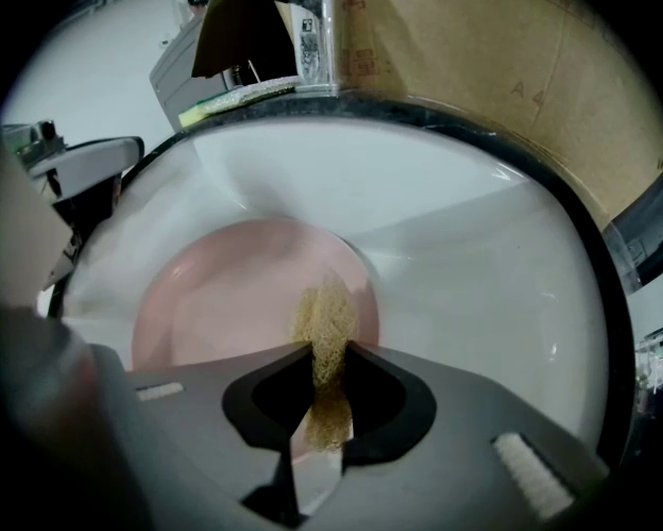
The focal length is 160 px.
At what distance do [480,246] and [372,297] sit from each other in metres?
0.10

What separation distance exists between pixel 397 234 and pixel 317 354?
0.412 ft

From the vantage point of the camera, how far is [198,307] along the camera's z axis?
0.17 meters

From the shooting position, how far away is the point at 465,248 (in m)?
0.11

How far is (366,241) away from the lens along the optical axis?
17.3 centimetres

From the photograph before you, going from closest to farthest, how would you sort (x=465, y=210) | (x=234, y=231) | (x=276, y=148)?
(x=465, y=210), (x=276, y=148), (x=234, y=231)

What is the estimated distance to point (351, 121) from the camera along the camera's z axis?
91mm

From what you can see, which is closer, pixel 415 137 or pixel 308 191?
pixel 415 137

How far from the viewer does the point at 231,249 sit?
19.2 cm

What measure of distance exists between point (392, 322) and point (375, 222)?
3.91 inches

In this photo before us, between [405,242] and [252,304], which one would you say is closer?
[405,242]

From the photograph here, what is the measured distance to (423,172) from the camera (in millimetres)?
96

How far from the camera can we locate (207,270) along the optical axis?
0.18 m

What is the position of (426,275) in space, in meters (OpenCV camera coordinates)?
(0.091, 0.010, 0.140)

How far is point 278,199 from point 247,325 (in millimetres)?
157

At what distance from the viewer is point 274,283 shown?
0.19 metres

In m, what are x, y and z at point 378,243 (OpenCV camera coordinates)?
(0.051, -0.024, 0.166)
